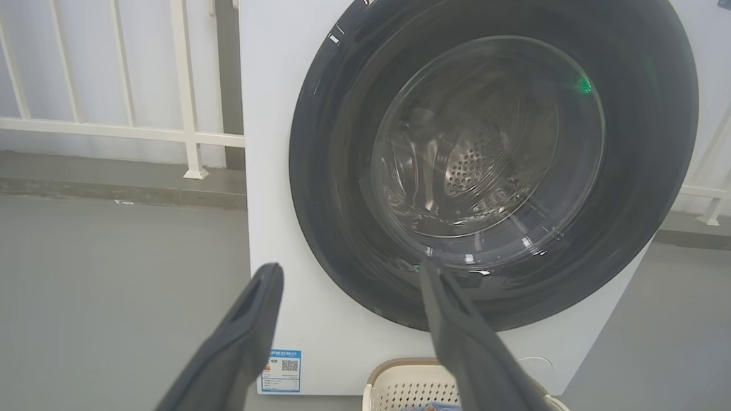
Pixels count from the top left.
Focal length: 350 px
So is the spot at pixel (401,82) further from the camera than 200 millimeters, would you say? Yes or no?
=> yes
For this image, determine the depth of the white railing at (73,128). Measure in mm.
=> 1055 millimeters
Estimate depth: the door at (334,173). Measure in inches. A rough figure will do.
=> 16 inches
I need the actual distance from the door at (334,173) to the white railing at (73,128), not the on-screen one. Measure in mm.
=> 1118 millimeters
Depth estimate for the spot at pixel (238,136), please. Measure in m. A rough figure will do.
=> 1.10 meters
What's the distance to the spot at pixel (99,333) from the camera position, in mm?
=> 687 millimeters
